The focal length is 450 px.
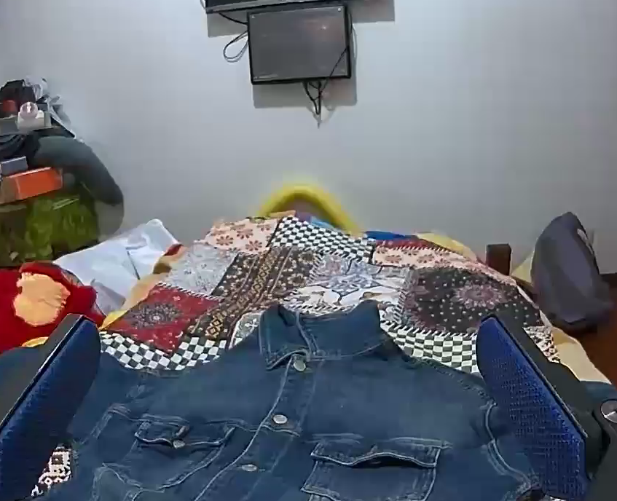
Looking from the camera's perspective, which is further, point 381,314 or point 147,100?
point 147,100

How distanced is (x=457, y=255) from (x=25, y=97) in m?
2.016

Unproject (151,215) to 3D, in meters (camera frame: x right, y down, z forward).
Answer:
(-0.751, -0.156, 2.046)

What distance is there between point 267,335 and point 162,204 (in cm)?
153.8

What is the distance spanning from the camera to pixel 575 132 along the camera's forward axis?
161.0 centimetres

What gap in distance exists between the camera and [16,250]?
1663mm

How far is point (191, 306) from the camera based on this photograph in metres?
0.881

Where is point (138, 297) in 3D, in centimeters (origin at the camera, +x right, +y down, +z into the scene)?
(-36.2, 10.9, 91.4)

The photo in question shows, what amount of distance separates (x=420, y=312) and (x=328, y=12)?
1.287 m

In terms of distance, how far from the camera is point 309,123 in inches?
70.19

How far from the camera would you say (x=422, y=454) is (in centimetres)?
44.1

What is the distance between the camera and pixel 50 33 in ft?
5.889

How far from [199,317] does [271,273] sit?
0.695ft

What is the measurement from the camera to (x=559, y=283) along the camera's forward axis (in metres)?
1.570

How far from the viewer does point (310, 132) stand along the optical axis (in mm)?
1797

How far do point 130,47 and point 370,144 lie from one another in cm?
117.2

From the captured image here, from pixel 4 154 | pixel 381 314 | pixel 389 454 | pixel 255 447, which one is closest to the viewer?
pixel 389 454

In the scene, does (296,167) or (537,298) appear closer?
(537,298)

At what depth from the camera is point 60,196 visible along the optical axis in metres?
1.761

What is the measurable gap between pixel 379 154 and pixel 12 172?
1530mm

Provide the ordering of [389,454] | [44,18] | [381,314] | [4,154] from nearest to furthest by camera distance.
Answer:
[389,454] → [381,314] → [4,154] → [44,18]

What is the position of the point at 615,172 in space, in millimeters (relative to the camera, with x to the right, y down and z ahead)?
(1375, -291, 1635)

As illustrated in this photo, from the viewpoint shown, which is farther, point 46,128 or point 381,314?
point 46,128
